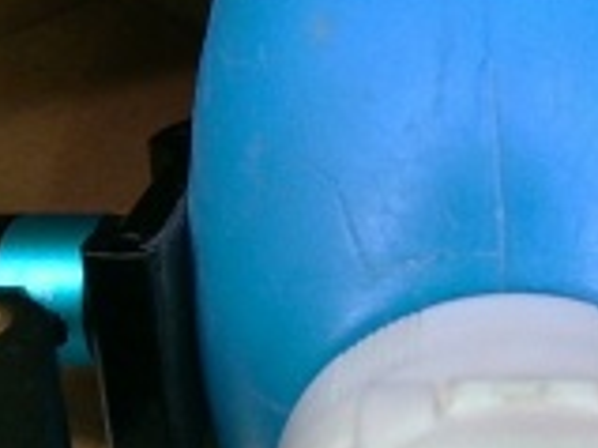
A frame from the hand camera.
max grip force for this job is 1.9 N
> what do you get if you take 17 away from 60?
43
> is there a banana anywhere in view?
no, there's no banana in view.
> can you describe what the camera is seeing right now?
a smooth, scuffed blue plastic object with a white lid-like part at the bottom fills most of the view. on the left there are black gripper parts with a shiny teal piece, and a brownish surface shows behind them.
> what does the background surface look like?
it's a dark brownish surface, seen in the upper left and mostly in shadow.
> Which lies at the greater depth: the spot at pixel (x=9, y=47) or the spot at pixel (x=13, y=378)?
the spot at pixel (x=9, y=47)
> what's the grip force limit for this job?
the grip force limit is 1.9 N.
